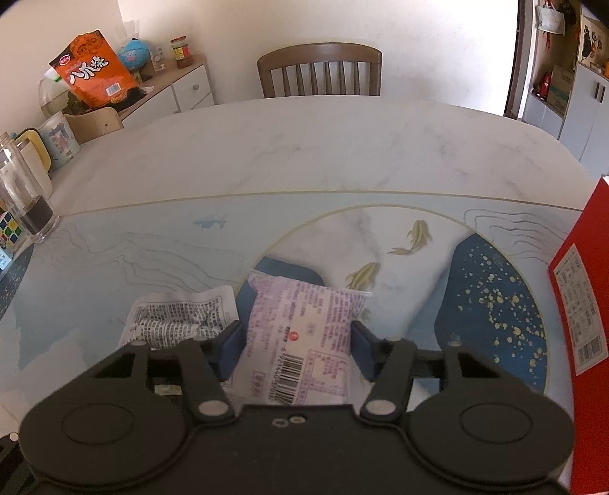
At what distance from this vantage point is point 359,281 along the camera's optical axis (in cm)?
20.5

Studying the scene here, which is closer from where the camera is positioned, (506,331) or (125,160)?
(506,331)

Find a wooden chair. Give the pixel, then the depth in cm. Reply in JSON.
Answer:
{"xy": [319, 53], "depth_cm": 80.6}

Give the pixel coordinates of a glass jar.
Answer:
(31, 213)

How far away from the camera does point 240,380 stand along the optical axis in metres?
0.120

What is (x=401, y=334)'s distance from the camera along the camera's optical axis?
0.175 metres

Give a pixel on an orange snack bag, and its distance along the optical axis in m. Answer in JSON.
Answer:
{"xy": [93, 72], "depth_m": 0.440}

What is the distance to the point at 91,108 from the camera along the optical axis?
52.9 centimetres

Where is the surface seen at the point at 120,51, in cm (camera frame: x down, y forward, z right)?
(-82.1, 71.5, -69.6)

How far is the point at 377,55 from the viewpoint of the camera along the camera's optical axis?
30.89 inches

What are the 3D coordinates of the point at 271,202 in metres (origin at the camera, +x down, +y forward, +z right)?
(-0.056, 0.272, -0.025)

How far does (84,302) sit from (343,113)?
42.9 cm

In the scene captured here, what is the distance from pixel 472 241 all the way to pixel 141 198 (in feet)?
1.206

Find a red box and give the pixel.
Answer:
(582, 304)

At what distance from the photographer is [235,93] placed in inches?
40.17

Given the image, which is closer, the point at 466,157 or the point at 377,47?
the point at 466,157

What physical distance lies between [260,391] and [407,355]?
6.8 centimetres

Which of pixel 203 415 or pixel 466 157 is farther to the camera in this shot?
pixel 466 157

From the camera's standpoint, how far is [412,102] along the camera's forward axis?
418 mm

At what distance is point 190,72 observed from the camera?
0.812 metres

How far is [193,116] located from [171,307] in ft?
1.446
